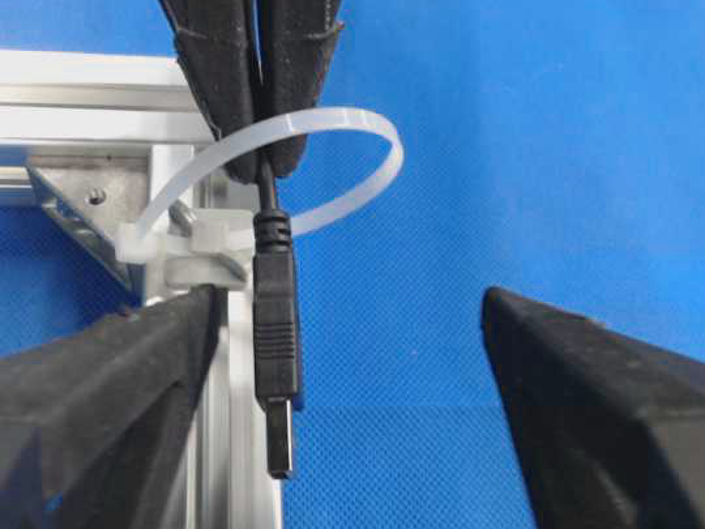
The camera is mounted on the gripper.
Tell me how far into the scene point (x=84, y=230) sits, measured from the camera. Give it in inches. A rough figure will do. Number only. 8
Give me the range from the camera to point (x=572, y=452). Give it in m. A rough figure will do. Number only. 0.12
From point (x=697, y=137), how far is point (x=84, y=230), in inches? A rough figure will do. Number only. 8
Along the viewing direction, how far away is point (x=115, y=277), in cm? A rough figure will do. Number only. 21
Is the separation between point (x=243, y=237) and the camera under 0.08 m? No
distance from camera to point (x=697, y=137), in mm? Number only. 276
